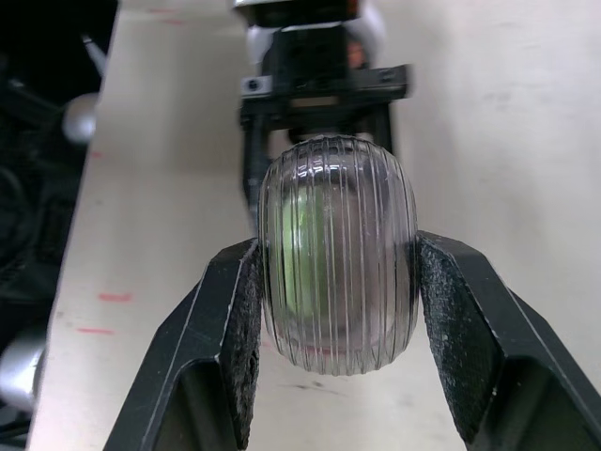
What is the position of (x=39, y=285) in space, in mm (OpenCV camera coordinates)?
(-227, 52, 315)

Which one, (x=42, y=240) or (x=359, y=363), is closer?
(x=359, y=363)

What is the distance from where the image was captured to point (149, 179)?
0.760ft

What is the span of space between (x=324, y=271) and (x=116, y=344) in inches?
6.84

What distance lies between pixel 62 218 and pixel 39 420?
17.7cm

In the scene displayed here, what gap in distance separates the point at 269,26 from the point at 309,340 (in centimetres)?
13.3

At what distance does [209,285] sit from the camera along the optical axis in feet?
0.24

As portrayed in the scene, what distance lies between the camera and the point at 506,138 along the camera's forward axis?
0.22 meters

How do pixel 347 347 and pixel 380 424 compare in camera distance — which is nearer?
pixel 347 347

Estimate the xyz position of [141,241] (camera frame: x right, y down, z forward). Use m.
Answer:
(-0.097, 0.010, 0.223)

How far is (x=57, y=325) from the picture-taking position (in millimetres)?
216

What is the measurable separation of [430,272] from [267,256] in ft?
0.14

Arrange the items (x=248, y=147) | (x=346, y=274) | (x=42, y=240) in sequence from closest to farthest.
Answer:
(x=346, y=274)
(x=248, y=147)
(x=42, y=240)

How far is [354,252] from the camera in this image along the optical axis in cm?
9.0

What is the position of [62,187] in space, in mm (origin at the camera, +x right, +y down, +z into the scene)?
(-218, -34, 332)

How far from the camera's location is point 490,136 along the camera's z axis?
0.727 feet

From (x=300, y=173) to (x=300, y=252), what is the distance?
21 mm

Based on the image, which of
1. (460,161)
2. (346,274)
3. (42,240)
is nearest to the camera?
(346,274)

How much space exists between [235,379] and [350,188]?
5.1 centimetres

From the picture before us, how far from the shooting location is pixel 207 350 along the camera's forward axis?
0.06m

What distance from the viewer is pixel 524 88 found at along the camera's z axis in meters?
0.23

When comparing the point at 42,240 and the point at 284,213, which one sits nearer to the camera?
the point at 284,213

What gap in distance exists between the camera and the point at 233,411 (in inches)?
2.59
